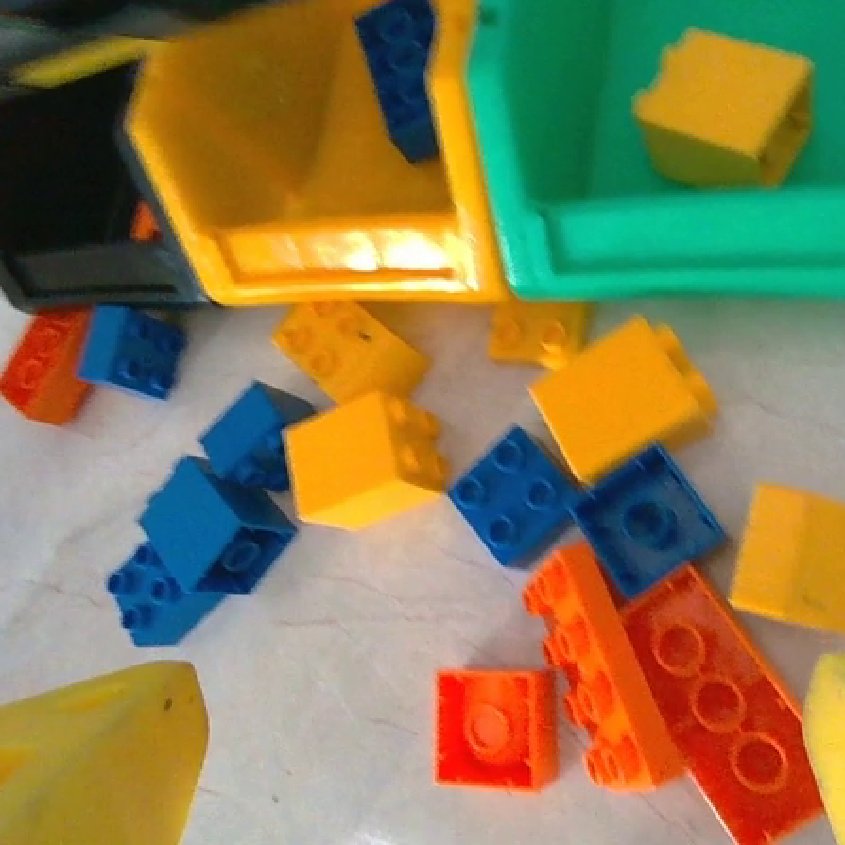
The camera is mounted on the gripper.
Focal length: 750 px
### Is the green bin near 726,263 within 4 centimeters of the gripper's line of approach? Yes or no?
No

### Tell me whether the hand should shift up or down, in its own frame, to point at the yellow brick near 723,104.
up

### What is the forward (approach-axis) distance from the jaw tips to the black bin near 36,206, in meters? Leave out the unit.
0.266

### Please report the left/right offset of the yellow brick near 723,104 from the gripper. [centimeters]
6.4 right

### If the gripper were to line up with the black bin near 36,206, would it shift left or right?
left

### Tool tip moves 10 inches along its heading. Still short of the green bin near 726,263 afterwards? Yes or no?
No

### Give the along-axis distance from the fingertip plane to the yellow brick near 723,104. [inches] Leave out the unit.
6.3

